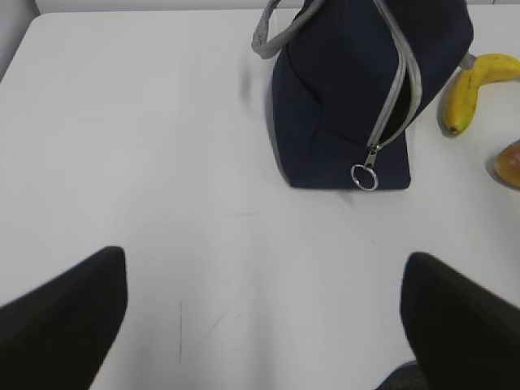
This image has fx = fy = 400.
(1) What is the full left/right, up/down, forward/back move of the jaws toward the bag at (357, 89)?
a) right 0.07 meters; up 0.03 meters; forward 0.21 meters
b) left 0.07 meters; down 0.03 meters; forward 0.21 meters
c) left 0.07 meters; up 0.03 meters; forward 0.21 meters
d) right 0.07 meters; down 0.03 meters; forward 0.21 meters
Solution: a)
